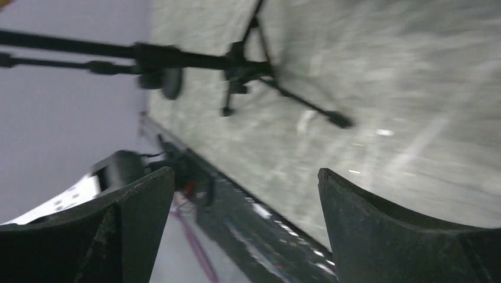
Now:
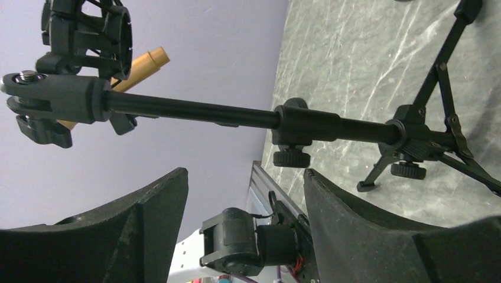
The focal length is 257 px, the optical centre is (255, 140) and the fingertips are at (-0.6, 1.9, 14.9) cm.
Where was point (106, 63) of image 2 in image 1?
out of view
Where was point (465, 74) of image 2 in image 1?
[274, 22]
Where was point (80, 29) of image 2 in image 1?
out of view
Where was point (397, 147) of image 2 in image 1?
[229, 72]
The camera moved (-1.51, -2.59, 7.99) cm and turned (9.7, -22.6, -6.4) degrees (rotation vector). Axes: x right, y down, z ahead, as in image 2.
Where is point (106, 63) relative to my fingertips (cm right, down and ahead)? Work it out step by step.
In image 1: out of view, so can't triangulate
Depth ≈ 17.6 cm
Right of the camera = (x − centre x) × depth ÷ focal length = (106 − 255) × 17.6 ÷ 257 = -10.2 cm
Down from the camera = (y − centre y) × depth ÷ focal length = (63 − 140) × 17.6 ÷ 257 = -5.3 cm
Offset = (right, down, depth) − fingertips = (-10.2, -5.3, 17.6) − (-0.6, 1.9, 14.9) = (-9.6, -7.2, 2.7) cm
Between the fingers? no
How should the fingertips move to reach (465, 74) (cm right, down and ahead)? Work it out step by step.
In image 1: (274, 22)
Lens distortion: small
Corrected for the turn = (274, 22) rotated by (-9.7, 22.6, 6.4) degrees = (392, 70)
Disparity in x = 392 − 465 = -73 px
Pixels from centre = 392 − 255 = 137 px
Depth = (focal length × move right − pixels from centre × move ahead) ÷ disparity = (257 × (-1.51) − 137 × 7.99) ÷ (-73) = (-388.07 − 1094.63) ÷ (-73) = -1482.7 ÷ (-73) = 20.3 cm
Right of the camera ≈ 16.8 cm
Down from the camera ≈ -5.3 cm
Offset = (right, down, depth) − fingertips = (16.8, -5.3, 20.3) − (-0.6, 1.9, 14.9) = (17.4, -7.2, 5.4) cm
Between the fingers? no
